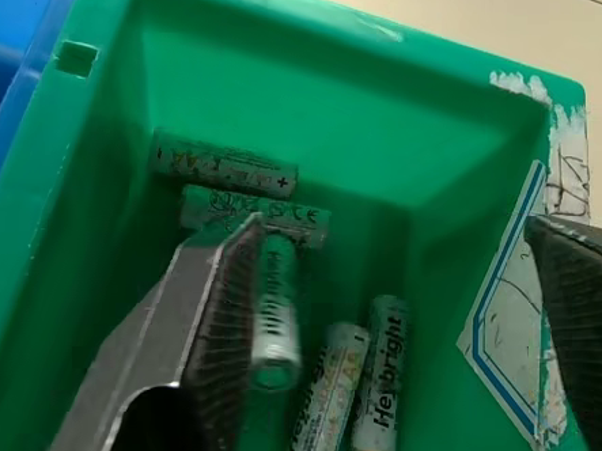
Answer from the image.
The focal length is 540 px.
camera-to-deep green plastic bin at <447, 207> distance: 17.9 centimeters
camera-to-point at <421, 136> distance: 15.5 centimeters
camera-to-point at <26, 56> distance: 11.2 centimeters
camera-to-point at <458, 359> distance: 15.6 centimeters
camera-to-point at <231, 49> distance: 13.1 centimeters
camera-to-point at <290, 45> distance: 12.7 centimeters
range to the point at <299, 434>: 16.5 centimeters
